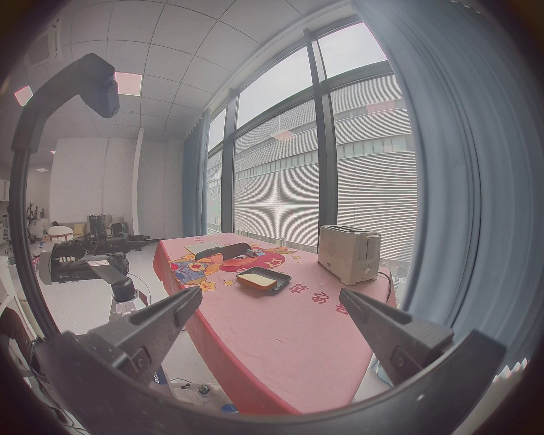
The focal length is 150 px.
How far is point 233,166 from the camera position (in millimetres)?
1930

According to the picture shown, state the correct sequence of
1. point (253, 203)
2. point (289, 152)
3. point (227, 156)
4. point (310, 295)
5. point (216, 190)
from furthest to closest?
point (216, 190)
point (227, 156)
point (253, 203)
point (289, 152)
point (310, 295)

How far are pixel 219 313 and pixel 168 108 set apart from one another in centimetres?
344.7

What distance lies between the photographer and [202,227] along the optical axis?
2.479 m

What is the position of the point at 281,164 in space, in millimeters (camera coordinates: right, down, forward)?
(81, -461, 1242)

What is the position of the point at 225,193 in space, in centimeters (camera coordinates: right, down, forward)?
(-63.2, -31.7, 191.5)

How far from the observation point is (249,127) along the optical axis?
1.600m

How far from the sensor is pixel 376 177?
71.0 centimetres

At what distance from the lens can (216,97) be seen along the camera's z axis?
1959 mm

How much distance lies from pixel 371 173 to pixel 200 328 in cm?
99.9

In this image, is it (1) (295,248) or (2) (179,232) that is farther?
(2) (179,232)

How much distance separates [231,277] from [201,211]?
2.322 m

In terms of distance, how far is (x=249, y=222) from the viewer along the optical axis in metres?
1.663

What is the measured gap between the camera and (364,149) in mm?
731

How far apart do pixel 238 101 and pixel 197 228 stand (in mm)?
2292

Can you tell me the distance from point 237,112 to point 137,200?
3253 millimetres

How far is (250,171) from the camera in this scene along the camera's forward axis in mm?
1587

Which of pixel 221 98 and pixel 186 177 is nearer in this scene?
pixel 221 98

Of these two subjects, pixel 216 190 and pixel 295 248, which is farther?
pixel 216 190

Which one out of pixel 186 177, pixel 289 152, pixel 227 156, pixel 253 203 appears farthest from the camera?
pixel 186 177

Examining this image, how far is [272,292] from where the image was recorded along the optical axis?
372 millimetres

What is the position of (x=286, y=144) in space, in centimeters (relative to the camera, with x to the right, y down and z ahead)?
(12.1, -62.9, 118.1)

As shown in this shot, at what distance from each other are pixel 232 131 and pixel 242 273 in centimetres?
211.6
